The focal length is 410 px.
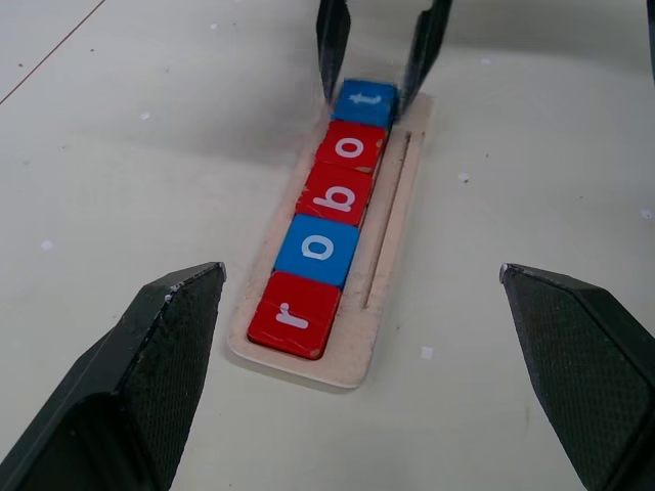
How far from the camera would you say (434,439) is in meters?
0.146

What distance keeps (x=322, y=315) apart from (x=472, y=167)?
11.1 centimetres

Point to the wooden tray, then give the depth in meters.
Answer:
[394,205], 0.193 meters

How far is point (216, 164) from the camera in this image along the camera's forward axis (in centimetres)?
20.9

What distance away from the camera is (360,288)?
0.172 m

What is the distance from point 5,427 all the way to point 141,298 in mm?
131

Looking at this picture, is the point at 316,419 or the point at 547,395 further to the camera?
the point at 316,419

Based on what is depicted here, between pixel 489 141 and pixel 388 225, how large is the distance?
3.07 inches

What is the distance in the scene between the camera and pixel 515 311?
9.3cm

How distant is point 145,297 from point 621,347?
81mm

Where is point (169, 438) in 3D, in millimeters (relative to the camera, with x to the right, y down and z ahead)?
(-27, 33, 70)

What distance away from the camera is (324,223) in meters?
0.183

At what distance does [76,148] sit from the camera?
21.7cm

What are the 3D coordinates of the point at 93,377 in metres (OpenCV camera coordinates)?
(-0.034, 0.019, 0.059)

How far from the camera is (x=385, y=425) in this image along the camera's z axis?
0.149 m

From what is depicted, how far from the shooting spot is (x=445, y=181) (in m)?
0.201

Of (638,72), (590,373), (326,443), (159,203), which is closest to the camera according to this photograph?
(590,373)

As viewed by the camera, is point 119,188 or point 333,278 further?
point 119,188
